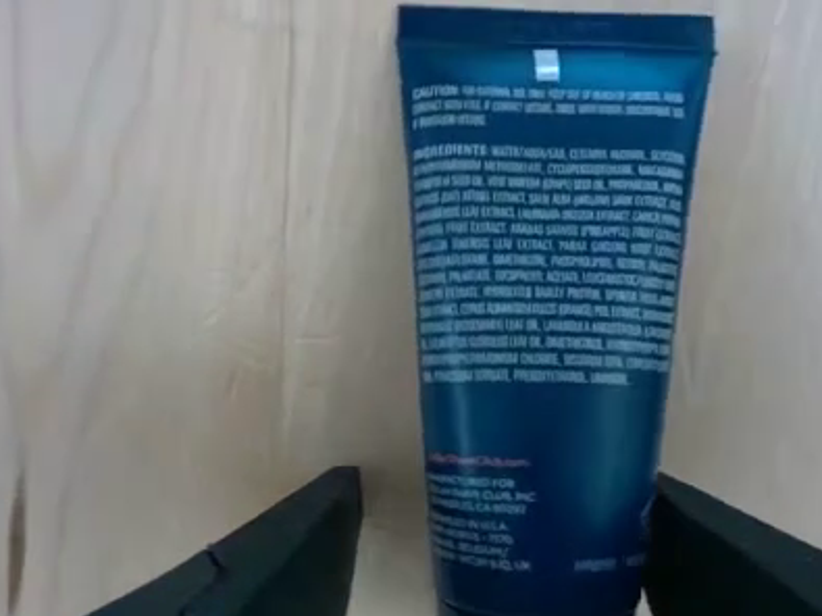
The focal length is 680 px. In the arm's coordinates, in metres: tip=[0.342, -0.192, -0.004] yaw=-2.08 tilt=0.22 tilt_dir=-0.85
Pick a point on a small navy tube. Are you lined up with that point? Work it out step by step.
Small navy tube: pixel (552, 96)
Spot straight below the gripper: (492, 499)
Gap right in the picture: about 0.004 m
Gap up in the picture: about 0.057 m
Picture right, in the arm's axes = (cos(yaw), sin(yaw)) = (cos(-2.08), sin(-2.08)) = (-0.487, -0.873)
Picture up, in the arm's axes = (-sin(yaw), cos(yaw)) = (0.873, -0.487)
Move = gap right * picture right + gap up * picture up = 0.004 * (-0.487, -0.873) + 0.057 * (0.873, -0.487) = (0.048, -0.031) m
Goal = tip + move = (0.342, -0.192) + (0.048, -0.031) = (0.390, -0.223) m
Length of the move = sqrt(0.048^2 + (-0.031)^2) = 0.057 m
Lined up (within 0.02 m)? 0.057 >= 0.02, so no
